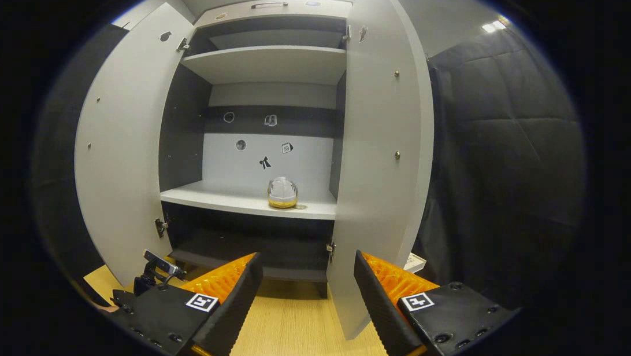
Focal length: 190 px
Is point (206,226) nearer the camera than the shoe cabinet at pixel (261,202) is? no
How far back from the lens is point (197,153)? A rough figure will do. Close to 561 millimeters.
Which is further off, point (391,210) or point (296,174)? point (296,174)
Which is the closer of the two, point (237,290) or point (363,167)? Point (237,290), it seems.
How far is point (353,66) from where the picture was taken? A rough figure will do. 311 millimeters from the camera.
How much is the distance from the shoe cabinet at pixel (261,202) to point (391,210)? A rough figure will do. I get 328 millimeters.
